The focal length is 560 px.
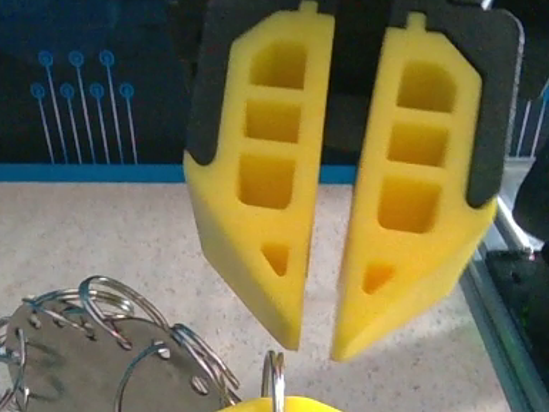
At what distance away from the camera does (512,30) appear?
0.354 feet

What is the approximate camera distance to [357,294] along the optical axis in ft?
0.322

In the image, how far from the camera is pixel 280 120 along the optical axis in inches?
4.28

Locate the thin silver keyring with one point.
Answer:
(273, 381)

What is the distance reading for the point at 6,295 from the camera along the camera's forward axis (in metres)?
0.471

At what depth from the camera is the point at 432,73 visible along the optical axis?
108 millimetres

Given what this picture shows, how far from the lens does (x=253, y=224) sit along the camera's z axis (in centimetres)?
10.1

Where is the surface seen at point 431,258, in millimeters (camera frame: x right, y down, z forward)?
(28, 9, 99)

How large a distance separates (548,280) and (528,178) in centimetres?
7.5

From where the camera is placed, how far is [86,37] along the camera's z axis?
0.644 metres

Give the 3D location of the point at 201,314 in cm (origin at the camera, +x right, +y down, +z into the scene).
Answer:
(-5.9, 8.8, 44.8)

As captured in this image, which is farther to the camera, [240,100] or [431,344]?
[431,344]

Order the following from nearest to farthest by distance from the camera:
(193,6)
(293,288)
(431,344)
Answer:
(293,288)
(193,6)
(431,344)

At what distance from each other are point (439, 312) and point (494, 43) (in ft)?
1.216

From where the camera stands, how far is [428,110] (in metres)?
0.113

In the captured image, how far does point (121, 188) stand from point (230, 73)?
1.832 feet

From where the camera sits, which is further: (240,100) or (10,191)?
(10,191)
